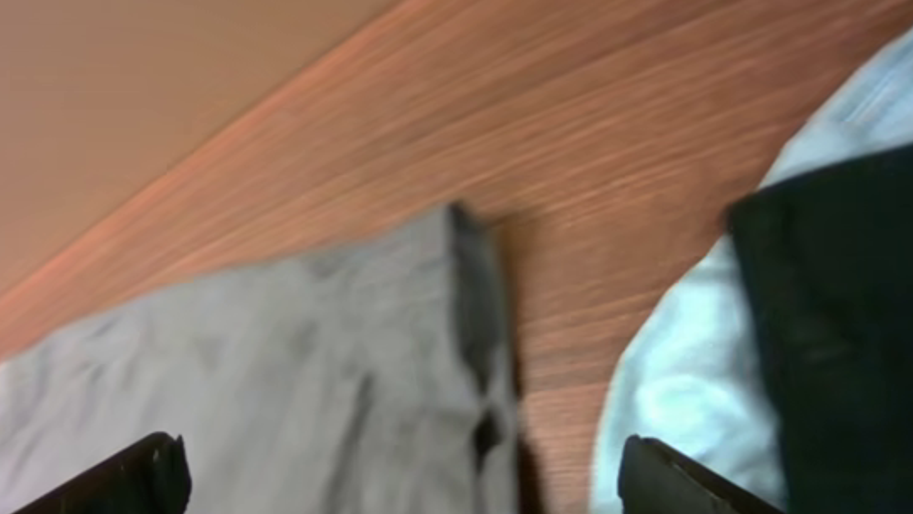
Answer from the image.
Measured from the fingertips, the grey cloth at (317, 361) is 0.17 meters away.
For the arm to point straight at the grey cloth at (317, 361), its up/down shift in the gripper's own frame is 0.08 meters down.
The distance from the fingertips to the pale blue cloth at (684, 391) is 0.10 meters.
